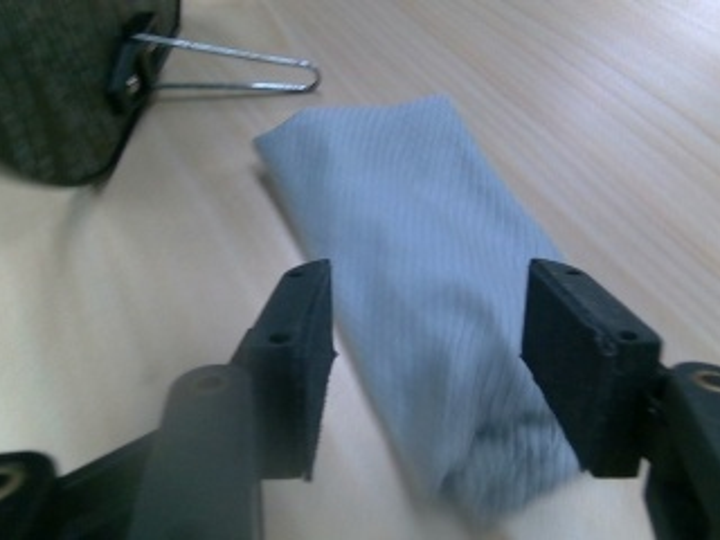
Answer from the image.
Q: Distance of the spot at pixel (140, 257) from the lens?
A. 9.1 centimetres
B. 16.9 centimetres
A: B. 16.9 centimetres
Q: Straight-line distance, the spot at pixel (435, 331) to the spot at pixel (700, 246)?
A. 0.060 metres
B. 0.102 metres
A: B. 0.102 metres
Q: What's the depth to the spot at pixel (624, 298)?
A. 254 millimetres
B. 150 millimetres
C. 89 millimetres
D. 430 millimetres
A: B. 150 millimetres
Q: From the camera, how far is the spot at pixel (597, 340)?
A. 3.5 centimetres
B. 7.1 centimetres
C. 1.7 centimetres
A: B. 7.1 centimetres
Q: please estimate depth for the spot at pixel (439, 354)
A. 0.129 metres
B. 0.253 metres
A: A. 0.129 metres
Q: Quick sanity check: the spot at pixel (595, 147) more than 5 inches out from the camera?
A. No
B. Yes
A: B. Yes
